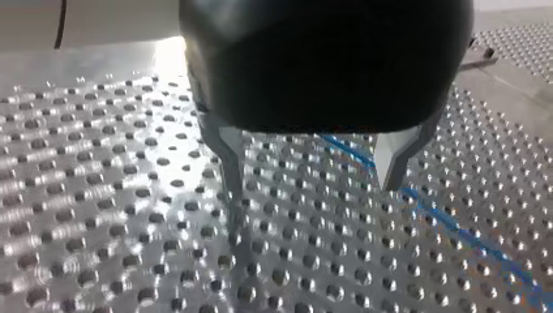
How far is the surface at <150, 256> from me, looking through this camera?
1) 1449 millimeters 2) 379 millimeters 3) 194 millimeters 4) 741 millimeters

3

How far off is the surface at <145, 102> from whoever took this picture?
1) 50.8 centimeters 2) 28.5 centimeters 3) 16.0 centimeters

2

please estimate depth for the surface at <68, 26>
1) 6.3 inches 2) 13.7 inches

2

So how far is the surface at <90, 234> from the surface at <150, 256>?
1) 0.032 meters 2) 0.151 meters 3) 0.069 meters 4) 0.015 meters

1

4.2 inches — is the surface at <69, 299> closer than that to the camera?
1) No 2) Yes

1

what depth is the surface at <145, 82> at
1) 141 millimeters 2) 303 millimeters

2

